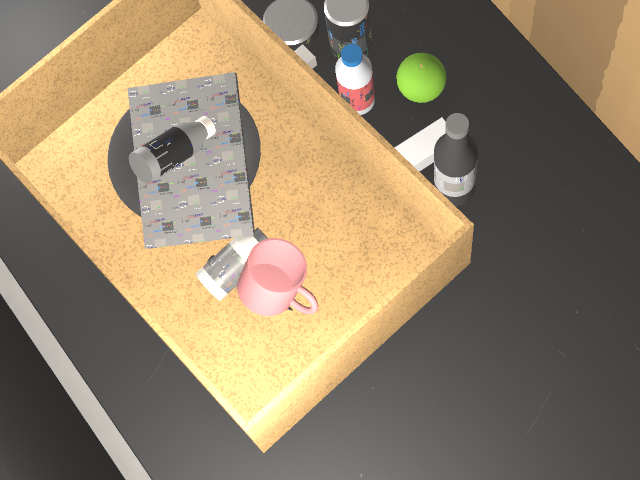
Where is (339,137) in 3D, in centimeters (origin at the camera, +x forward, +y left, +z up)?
(184.2, -2.9, 15.2)

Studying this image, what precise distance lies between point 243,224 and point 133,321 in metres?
0.221

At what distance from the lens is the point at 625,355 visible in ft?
5.680

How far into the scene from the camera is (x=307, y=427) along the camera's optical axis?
173.7 cm

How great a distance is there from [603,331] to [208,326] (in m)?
0.560

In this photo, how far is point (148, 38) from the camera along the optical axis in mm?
1914

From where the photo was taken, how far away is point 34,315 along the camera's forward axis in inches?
107.47

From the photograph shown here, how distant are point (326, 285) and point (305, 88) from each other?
0.938 feet

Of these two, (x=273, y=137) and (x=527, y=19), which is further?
(x=527, y=19)

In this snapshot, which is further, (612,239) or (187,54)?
(187,54)

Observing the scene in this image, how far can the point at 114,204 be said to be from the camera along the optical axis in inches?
73.48

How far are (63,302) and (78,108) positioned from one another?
0.307m

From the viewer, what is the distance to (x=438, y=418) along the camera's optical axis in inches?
67.94

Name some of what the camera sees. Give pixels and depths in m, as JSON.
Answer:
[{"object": "can", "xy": [293, 22], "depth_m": 1.902}, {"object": "mug", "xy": [274, 274], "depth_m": 1.762}]

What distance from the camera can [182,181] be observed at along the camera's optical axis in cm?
177.6

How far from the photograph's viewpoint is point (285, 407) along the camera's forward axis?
162.5 centimetres

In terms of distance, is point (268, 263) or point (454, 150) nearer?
point (454, 150)

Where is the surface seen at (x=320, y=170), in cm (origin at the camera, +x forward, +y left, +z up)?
(185.5, -0.1, 10.4)
